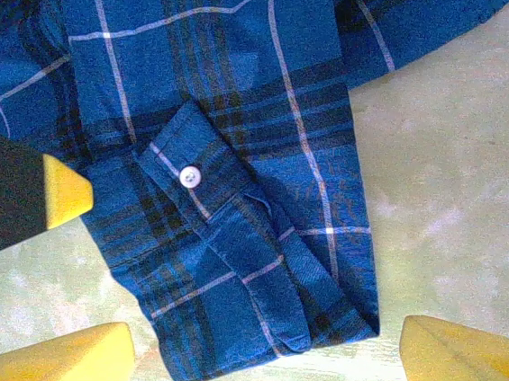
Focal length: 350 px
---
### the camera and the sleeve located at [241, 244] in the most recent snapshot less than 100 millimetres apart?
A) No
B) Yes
A) No

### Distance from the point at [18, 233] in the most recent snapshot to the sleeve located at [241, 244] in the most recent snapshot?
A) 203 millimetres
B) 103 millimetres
B) 103 millimetres

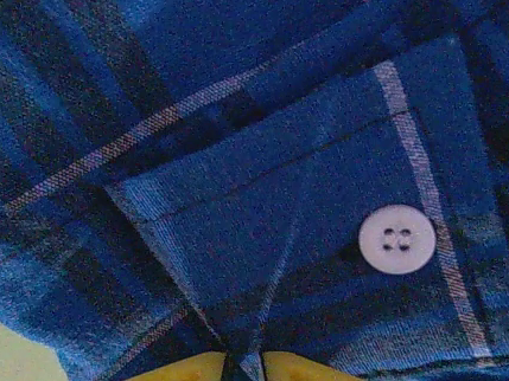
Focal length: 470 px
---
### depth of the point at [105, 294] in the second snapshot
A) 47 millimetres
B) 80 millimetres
B) 80 millimetres

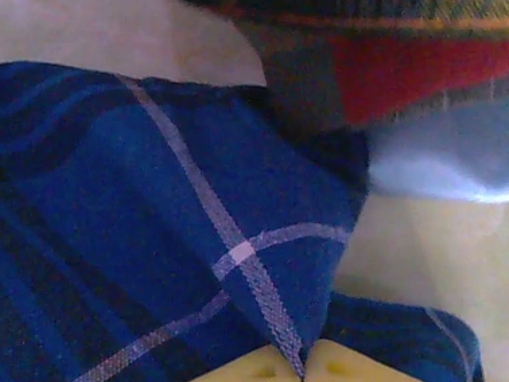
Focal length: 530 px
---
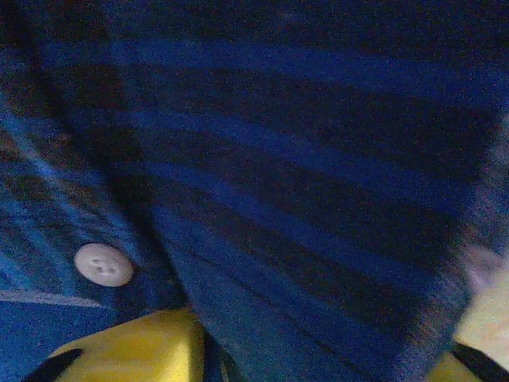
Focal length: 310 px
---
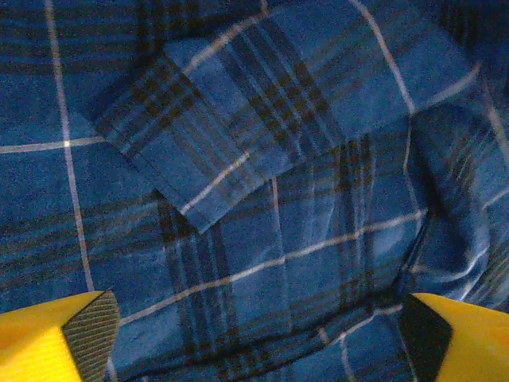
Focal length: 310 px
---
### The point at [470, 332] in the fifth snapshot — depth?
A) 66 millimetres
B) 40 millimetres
A) 66 millimetres

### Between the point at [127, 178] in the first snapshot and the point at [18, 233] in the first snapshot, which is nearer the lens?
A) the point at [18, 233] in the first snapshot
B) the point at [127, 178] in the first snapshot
A) the point at [18, 233] in the first snapshot

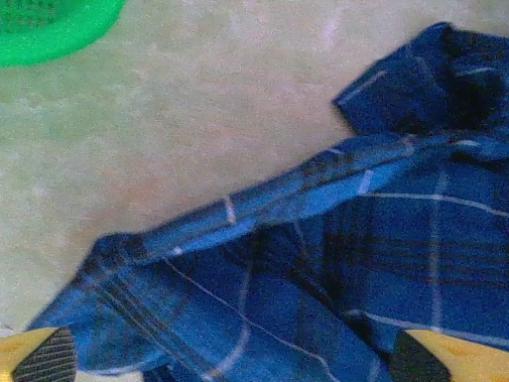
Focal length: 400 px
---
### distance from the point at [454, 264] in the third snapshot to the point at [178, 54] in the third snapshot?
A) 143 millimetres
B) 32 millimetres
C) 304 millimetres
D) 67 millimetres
A) 143 millimetres

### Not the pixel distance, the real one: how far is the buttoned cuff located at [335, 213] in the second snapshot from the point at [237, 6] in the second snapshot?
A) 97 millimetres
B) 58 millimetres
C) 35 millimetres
C) 35 millimetres

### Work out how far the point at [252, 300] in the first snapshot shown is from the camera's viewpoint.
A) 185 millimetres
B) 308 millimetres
A) 185 millimetres

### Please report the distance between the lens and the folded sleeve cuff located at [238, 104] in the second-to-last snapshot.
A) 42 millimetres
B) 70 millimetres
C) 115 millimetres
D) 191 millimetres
D) 191 millimetres

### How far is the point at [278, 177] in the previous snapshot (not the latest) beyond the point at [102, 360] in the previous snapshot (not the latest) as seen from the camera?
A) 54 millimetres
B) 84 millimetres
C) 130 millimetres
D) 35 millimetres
C) 130 millimetres

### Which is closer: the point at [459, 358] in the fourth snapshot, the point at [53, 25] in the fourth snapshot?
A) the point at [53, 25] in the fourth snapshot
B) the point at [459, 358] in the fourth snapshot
B) the point at [459, 358] in the fourth snapshot

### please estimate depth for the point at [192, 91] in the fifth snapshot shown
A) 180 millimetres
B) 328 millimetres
A) 180 millimetres

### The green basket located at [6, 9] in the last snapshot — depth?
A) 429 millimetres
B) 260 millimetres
B) 260 millimetres

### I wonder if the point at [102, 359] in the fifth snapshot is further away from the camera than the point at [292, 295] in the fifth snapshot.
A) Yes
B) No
B) No

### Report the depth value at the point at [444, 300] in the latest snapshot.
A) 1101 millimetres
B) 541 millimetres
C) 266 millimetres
C) 266 millimetres

